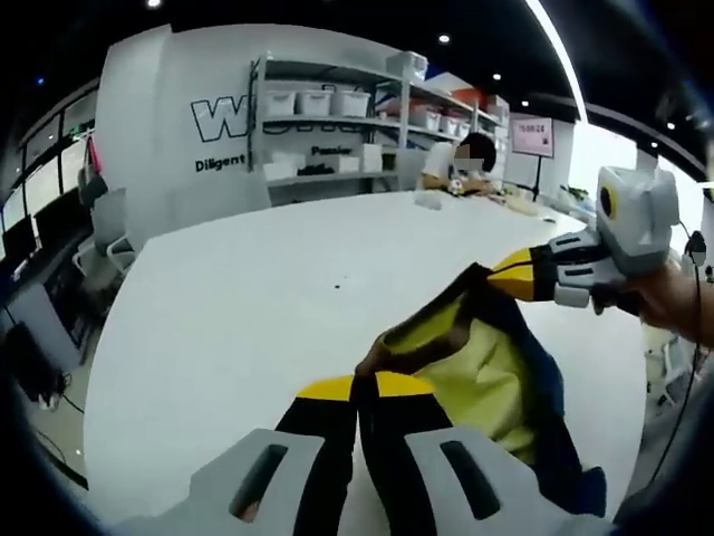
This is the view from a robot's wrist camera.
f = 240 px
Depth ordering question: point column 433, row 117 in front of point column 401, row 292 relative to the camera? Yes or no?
no
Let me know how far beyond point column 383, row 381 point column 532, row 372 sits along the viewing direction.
0.05 m
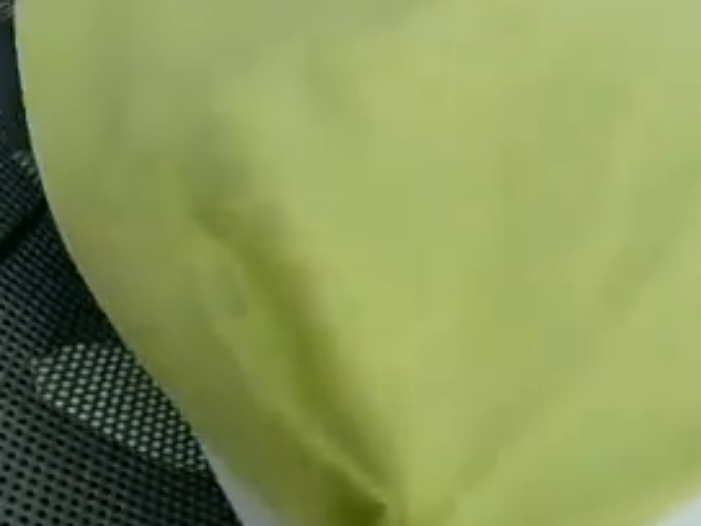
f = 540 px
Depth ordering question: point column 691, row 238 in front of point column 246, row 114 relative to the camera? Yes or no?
yes
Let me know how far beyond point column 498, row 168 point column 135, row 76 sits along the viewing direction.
0.02 m
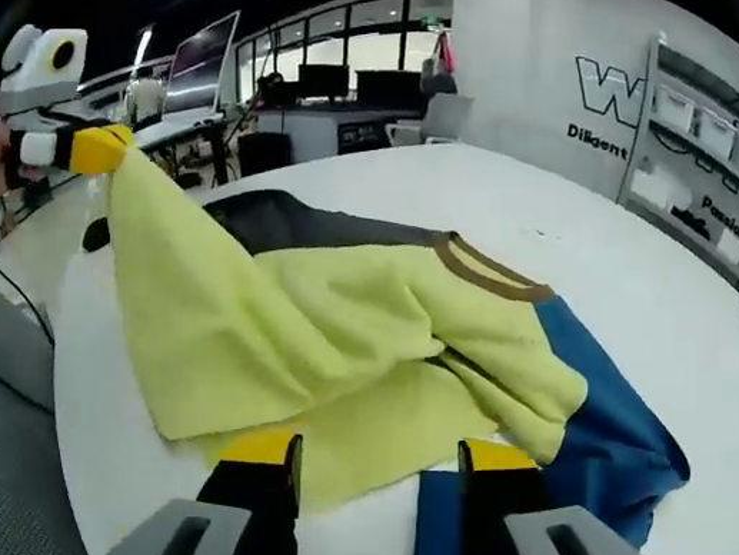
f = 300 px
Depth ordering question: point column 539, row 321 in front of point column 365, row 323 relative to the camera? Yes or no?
no
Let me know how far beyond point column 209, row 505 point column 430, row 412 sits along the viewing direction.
0.11 m
